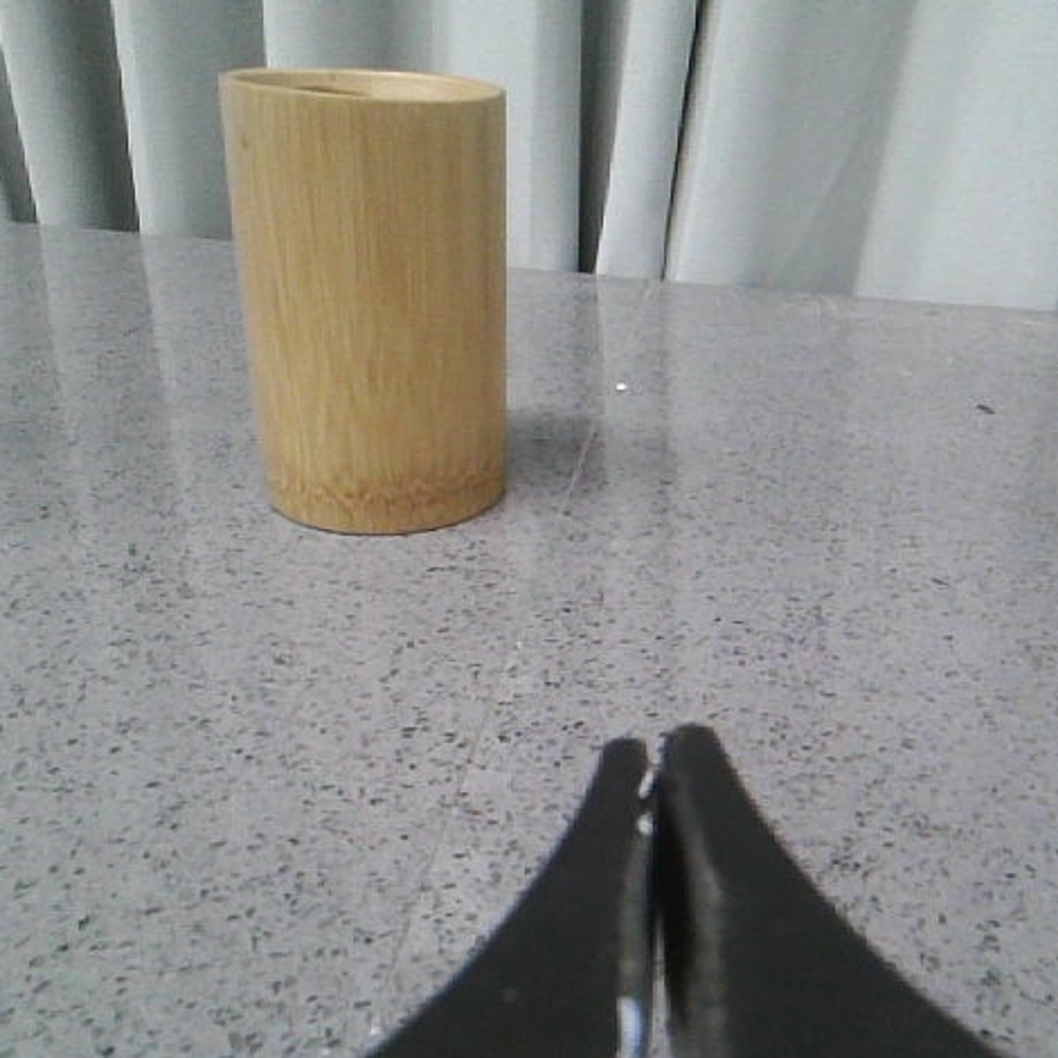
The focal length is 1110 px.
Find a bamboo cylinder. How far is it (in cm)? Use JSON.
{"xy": [368, 296], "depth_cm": 30.9}
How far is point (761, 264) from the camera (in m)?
0.676
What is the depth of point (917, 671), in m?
0.295
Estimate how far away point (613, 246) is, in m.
0.669
